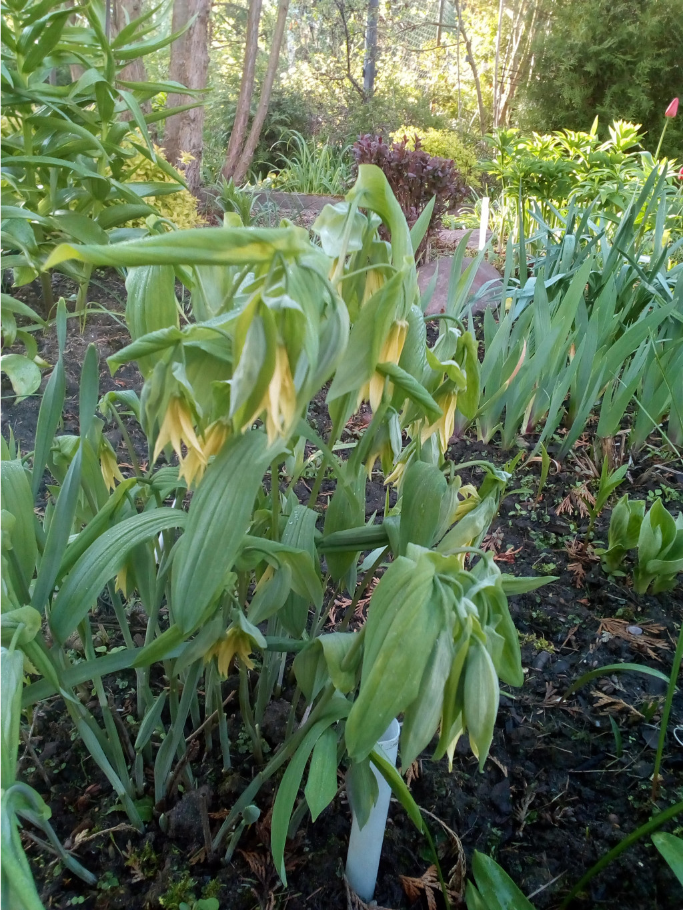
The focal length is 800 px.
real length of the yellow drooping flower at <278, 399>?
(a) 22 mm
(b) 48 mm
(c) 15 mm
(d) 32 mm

b

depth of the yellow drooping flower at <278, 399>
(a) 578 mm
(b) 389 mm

b

